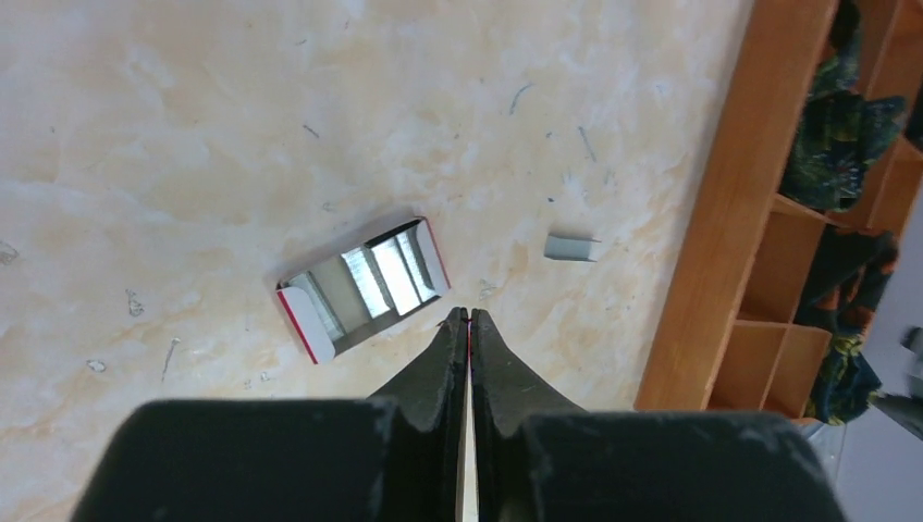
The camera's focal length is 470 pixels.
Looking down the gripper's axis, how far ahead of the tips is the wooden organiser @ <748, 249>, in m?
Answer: Estimated 0.116 m.
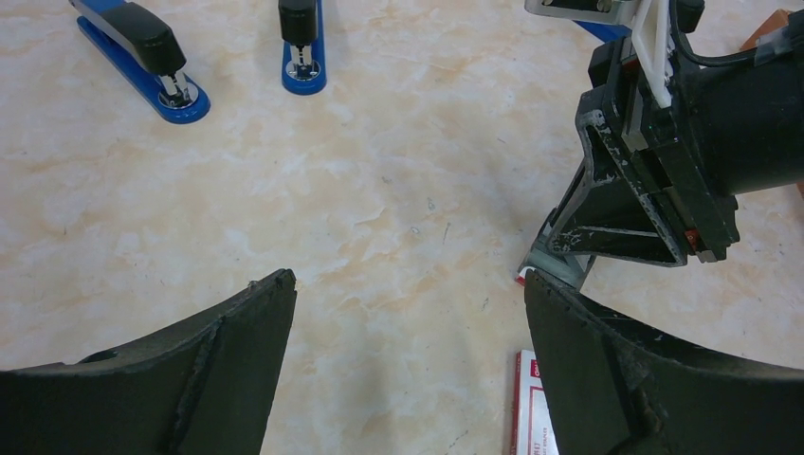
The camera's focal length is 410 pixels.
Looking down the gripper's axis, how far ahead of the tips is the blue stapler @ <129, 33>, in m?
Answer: Estimated 0.189 m.
